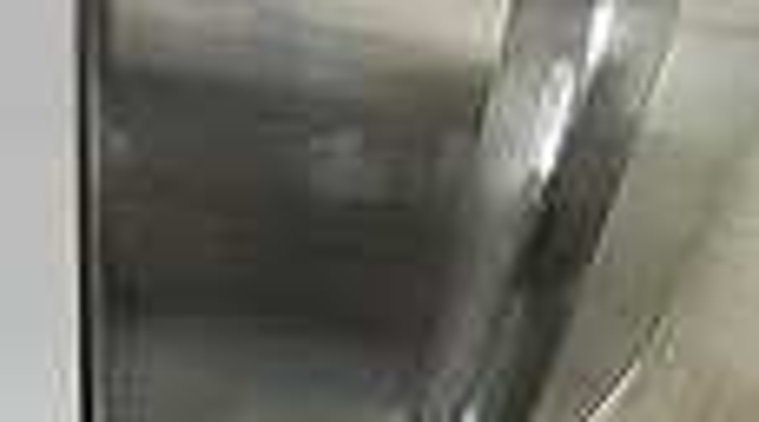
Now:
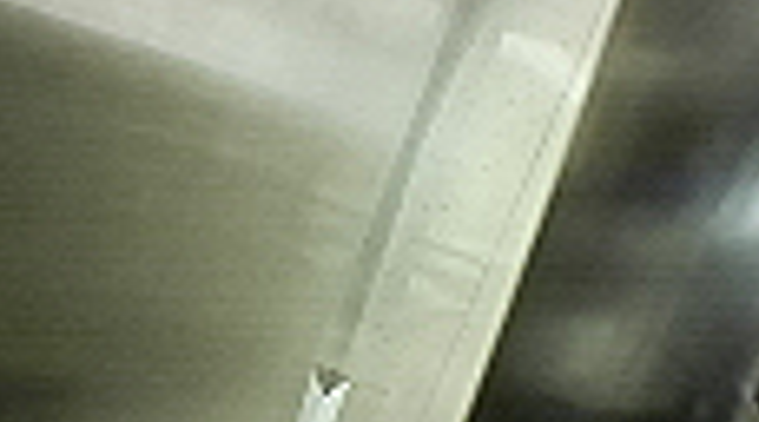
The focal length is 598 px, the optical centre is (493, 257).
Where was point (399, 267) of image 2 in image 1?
[697, 256]
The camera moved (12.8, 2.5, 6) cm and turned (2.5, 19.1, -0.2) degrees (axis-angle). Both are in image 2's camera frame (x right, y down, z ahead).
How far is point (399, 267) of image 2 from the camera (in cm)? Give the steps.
Match in image 1: (697, 256)
Lens distortion: small
Corrected for the turn = (697, 256) rotated by (-2.5, -19.1, 0.2) degrees = (490, 282)
Parallax in x = 490 - 399 = 91 px
Pixels from centre = 490 - 493 = -3 px
Depth = (focal length * move right - pixels from centre * move ahead) / parallax = (598 * 12.8 - (-3) * 6) / 91 = (7654.4 - (-18)) / 91 = 7672.4 / 91 = 84.3 cm
